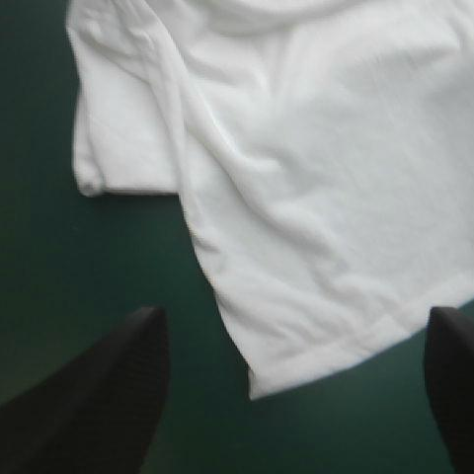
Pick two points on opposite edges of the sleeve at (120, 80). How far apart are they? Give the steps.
Physical size ≈ 12.3 cm
Edges: (118, 21), (126, 191)
Size in the image = sqrt((126 - 118)^2 + (191 - 21)^2) = 170 px
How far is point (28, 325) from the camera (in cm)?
31.4
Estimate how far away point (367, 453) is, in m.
0.319
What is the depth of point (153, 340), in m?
0.108
